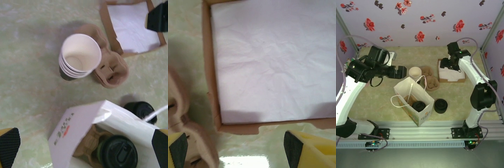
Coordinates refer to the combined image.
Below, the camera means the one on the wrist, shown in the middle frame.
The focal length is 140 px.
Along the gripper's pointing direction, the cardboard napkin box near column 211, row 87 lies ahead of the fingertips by 12.7 cm.
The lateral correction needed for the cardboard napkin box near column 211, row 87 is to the left.
